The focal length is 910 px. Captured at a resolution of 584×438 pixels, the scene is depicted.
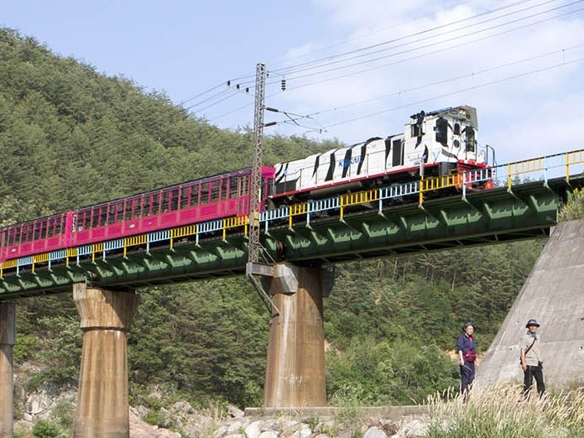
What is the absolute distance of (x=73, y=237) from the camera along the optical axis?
165ft

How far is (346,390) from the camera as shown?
904 inches

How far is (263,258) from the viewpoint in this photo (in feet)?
128

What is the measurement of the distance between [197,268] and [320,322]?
7.36 m

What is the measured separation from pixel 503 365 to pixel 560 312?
1.92 m

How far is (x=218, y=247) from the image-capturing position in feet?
139

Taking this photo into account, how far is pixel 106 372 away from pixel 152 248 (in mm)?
9561

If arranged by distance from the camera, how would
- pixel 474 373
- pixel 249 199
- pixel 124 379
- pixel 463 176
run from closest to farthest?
pixel 474 373
pixel 463 176
pixel 249 199
pixel 124 379

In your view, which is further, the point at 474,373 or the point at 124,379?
the point at 124,379

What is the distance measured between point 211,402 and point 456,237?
4750cm

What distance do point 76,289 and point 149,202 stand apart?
27.3 ft

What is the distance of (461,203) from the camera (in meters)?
31.6

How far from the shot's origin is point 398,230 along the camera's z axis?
3377 centimetres

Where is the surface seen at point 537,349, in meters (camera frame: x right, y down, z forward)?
(4.87, 2.59, 17.78)

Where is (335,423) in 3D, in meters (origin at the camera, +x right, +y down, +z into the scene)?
(0.95, 4.47, 19.71)

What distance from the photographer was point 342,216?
1392 inches

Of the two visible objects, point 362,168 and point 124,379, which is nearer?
point 362,168

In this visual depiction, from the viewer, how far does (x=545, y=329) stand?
864 inches

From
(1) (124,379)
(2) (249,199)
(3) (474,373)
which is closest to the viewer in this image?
(3) (474,373)

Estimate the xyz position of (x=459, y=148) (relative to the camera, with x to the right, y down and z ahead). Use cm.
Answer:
(638, -268, 3466)

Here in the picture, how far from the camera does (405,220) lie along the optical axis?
3353 cm

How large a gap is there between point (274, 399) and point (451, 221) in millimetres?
11187

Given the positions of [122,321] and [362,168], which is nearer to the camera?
[362,168]
